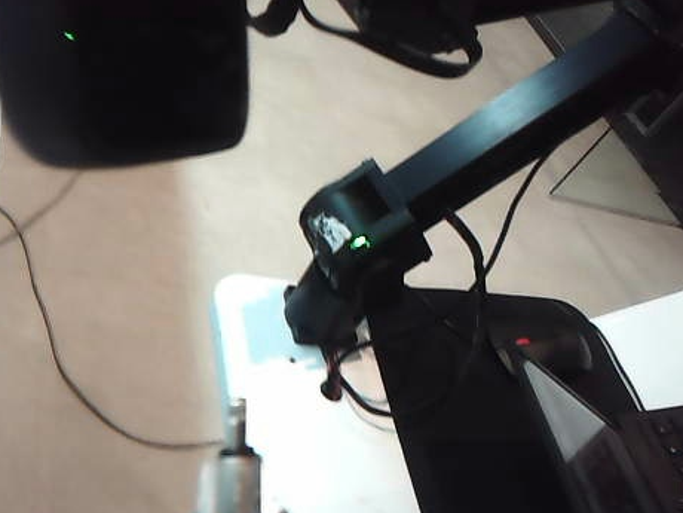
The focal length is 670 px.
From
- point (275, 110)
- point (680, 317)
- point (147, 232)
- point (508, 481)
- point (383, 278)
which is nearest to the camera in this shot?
point (383, 278)

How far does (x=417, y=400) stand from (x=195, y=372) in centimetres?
97.9

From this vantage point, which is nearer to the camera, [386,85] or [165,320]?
[165,320]

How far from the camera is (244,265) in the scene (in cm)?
175.4

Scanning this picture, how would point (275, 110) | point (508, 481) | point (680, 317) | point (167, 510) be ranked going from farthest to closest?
point (275, 110) > point (167, 510) > point (680, 317) > point (508, 481)

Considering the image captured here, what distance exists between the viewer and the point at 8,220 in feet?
4.865

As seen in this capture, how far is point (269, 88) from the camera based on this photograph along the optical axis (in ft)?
8.046

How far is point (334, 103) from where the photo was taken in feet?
8.514

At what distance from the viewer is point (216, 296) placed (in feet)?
1.782

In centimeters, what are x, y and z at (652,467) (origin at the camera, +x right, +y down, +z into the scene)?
(26.4, 17.9, 58.7)

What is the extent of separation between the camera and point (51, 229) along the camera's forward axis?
4.993 feet

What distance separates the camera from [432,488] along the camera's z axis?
1.644ft

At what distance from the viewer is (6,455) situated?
114.3 centimetres

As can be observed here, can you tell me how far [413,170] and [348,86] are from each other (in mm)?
2342

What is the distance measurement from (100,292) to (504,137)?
1201mm

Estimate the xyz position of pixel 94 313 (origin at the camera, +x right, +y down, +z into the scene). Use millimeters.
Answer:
(-532, 121, 1424)

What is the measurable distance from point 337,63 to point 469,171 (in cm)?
248.8

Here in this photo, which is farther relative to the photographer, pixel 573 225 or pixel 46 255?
pixel 573 225

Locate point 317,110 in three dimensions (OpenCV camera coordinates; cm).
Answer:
(-9.1, -53.8, 249.7)

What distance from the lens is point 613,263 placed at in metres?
2.759

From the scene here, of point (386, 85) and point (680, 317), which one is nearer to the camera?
point (680, 317)

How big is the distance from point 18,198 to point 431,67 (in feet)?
4.796

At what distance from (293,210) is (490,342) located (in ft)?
4.677
